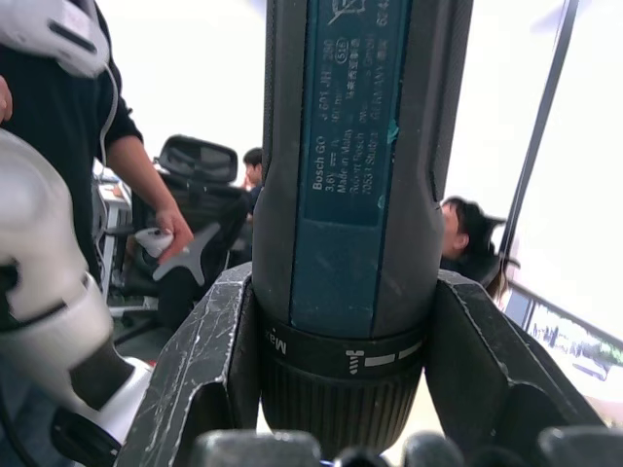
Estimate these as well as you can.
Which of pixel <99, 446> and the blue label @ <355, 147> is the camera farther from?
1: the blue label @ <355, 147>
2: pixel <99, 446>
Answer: 2
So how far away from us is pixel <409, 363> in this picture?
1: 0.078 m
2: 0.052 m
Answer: 1
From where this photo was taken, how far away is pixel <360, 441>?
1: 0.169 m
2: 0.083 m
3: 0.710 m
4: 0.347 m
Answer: 2
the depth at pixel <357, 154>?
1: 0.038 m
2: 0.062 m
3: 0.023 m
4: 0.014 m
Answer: 2
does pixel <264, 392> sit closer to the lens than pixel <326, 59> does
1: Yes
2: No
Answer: 2
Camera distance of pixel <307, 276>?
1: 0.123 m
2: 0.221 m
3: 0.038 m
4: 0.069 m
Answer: 4
